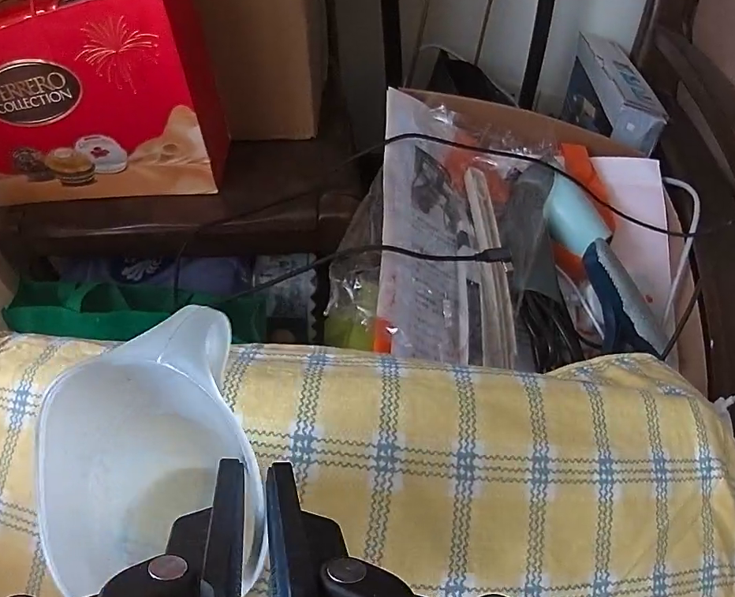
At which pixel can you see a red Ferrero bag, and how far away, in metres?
[60,93], 0.347 metres

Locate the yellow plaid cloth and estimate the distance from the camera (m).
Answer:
(501,472), 0.161 m

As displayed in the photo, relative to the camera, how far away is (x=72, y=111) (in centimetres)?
36.7

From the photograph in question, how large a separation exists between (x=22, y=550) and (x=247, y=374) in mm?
111

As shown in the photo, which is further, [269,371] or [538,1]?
[538,1]

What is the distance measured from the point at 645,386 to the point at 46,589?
256 mm

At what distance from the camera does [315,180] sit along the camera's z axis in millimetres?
493

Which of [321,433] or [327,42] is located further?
[327,42]

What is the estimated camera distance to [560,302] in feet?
1.345

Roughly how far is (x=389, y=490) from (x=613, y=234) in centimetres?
42.1

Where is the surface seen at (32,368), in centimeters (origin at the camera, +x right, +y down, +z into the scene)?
(-13.7, 2.7, 16.4)

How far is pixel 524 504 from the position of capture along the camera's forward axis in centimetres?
15.5

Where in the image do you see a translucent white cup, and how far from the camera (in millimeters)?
(139,448), 114 millimeters

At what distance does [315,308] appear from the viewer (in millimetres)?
571

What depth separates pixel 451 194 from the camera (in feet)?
1.493

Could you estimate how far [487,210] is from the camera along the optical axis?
449mm

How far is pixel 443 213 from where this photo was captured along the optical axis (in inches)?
17.27

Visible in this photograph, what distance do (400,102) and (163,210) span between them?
267 mm

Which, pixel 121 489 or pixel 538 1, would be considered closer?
pixel 121 489

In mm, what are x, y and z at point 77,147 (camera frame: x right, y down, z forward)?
(-276, -160, 404)
